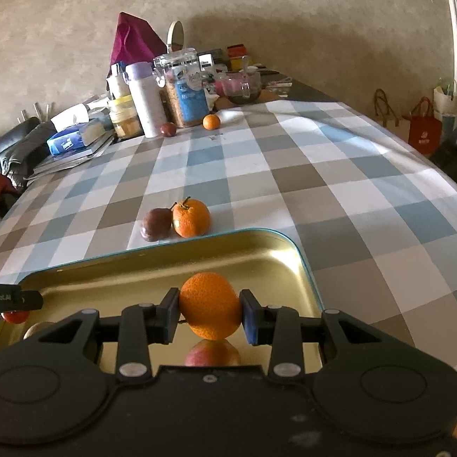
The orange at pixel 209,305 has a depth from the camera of 11.9cm.
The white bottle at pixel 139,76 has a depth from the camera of 49.8cm.
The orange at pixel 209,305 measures 2.7cm across.
